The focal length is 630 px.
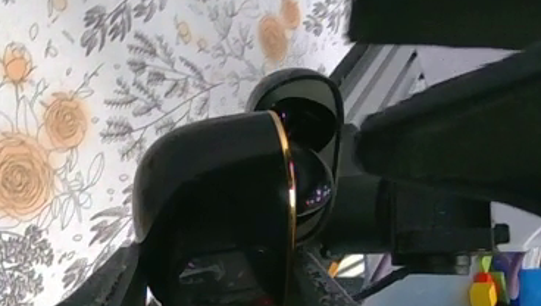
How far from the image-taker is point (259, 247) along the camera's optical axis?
12.9 cm

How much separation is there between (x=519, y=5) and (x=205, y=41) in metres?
0.31

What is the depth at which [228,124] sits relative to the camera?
0.408ft

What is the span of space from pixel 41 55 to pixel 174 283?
22.6 centimetres

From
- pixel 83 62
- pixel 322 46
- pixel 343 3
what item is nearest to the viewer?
pixel 83 62

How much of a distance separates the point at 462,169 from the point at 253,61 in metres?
0.38

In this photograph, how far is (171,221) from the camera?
0.12 meters

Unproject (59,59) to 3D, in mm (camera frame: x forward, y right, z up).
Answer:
(330, -112, 49)

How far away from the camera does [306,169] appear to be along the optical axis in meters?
0.14

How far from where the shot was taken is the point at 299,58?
1.763 feet

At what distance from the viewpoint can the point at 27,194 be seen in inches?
11.93

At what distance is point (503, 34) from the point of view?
0.493 feet

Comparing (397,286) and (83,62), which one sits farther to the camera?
(397,286)

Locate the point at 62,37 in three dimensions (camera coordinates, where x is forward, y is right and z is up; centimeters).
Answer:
(33.3, -11.1, 6.1)

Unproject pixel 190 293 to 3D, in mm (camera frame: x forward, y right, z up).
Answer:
(134, -17, -30)

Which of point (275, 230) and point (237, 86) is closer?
point (275, 230)

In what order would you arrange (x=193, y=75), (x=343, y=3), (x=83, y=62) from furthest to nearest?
1. (x=343, y=3)
2. (x=193, y=75)
3. (x=83, y=62)

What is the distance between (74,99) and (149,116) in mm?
57

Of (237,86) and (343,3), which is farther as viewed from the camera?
(343,3)

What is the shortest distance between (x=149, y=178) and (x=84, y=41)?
0.813 ft

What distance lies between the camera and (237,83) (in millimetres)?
461

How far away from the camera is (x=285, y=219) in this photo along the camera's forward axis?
0.12 m

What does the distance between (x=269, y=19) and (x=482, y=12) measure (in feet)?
1.21
